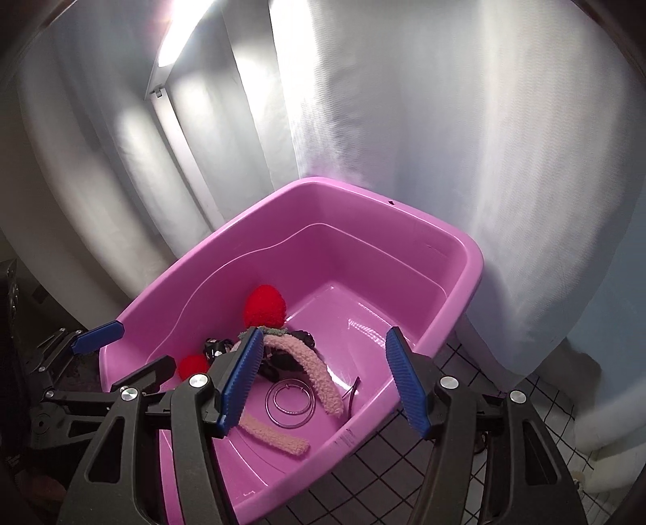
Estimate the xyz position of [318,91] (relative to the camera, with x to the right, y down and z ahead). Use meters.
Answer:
(-0.006, -0.175, 0.190)

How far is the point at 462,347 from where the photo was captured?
305mm

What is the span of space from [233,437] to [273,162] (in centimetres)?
44.2

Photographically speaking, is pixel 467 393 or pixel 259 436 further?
pixel 259 436

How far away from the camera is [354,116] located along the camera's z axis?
0.203 metres

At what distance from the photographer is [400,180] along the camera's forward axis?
0.276m

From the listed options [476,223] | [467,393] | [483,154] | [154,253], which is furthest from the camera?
[154,253]

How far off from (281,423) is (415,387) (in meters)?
0.279

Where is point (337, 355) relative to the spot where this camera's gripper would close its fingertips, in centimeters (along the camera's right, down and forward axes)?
(1.8, 7.7, 21.0)

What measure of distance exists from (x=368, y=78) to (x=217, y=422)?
0.873 ft

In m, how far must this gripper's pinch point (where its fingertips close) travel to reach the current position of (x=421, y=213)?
0.162

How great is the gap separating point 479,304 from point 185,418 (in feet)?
0.914

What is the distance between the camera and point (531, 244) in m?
0.129

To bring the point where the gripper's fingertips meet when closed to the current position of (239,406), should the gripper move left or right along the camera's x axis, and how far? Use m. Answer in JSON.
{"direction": "left", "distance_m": 0.032}

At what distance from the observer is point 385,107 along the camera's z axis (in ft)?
0.660

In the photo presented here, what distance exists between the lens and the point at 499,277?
186 millimetres

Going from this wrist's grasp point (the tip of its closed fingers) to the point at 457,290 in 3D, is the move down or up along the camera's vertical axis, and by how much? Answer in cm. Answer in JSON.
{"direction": "up", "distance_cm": 2.6}

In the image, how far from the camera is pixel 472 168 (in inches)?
7.78

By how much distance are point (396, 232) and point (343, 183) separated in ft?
0.285

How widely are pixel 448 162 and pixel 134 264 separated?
57.0 centimetres

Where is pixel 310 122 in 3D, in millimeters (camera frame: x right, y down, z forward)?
(-15, -166, 234)

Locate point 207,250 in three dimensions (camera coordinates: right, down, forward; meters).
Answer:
(-0.135, -0.029, 0.263)

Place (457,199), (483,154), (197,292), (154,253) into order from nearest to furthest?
(483,154) < (457,199) < (197,292) < (154,253)

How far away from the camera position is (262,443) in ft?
0.890

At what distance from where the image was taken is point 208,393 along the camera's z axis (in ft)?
0.229

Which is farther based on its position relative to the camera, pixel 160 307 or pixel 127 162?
pixel 127 162

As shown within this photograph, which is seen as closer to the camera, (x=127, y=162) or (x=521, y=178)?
(x=521, y=178)
